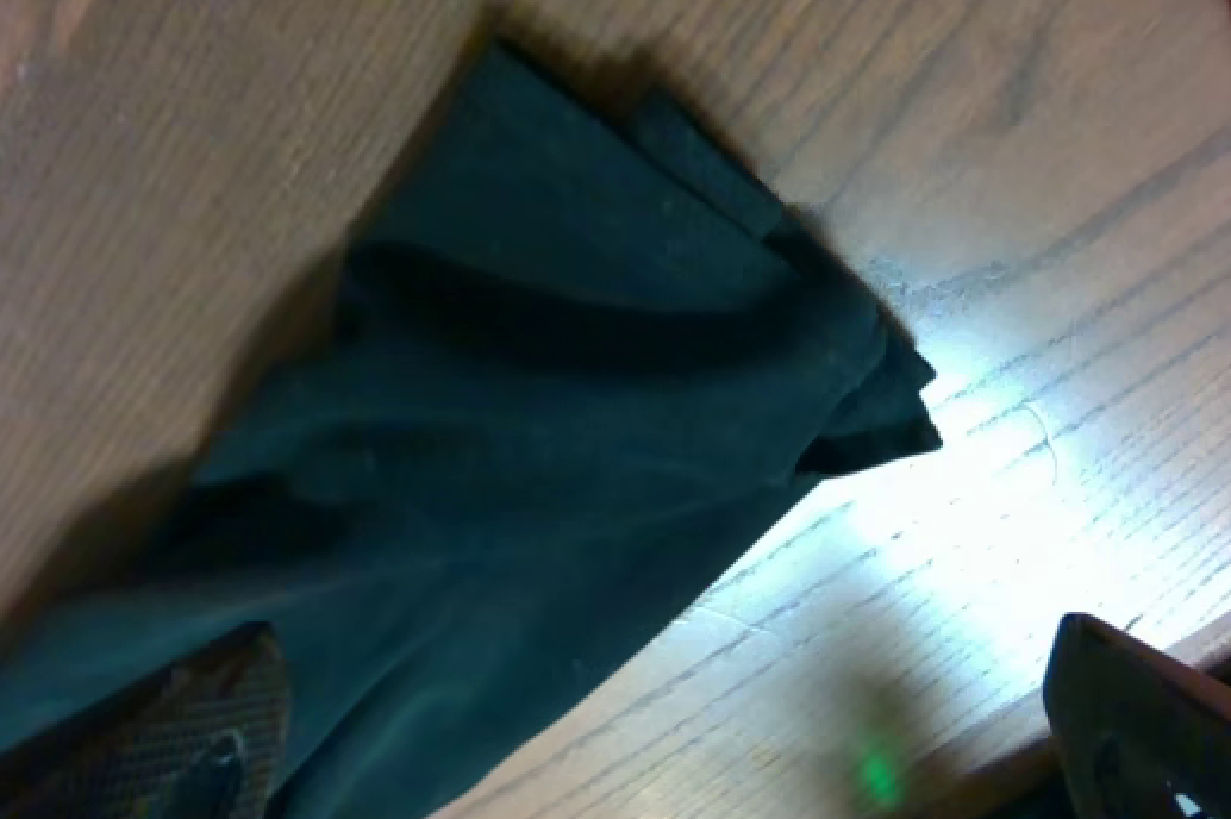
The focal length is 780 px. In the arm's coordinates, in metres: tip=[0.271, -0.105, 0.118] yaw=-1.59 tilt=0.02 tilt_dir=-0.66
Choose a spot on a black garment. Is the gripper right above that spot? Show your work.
Black garment: at (610, 365)
Going straight down, the gripper lands at: (656, 355)
Gap right in the picture ≈ -0.012 m
Gap up in the picture ≈ -0.003 m
Picture right, in the arm's axes = (cos(yaw), sin(yaw)) = (cos(-1.59), sin(-1.59)) = (-0.019, -1.000)
Picture up, in the arm's axes = (-sin(yaw), cos(yaw)) = (1.000, -0.019)
Move = gap right × picture right + gap up × picture up = -0.012 × (-0.019, -1.000) + (-0.003) × (1.000, -0.019) = (-0.003, 0.012) m
Target = tip + move = (0.271, -0.105) + (-0.003, 0.012) = (0.268, -0.093) m
Length of the move = √((-0.003)² + 0.012²) = 0.012 m
Lined up (within 0.02 m)? 0.012 < 0.02, so yes
